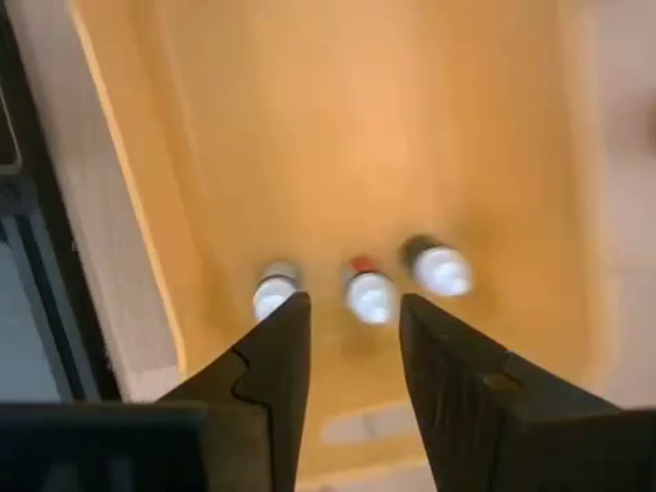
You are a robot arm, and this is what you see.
the white-topped bottle seen at [438, 265] long side (centimeters): 3.4
grip width for the white-topped bottle seen at [438, 265] (centimeters): 2.0
the white-topped bottle seen at [438, 265] distance from lens (centimeters): 18.5
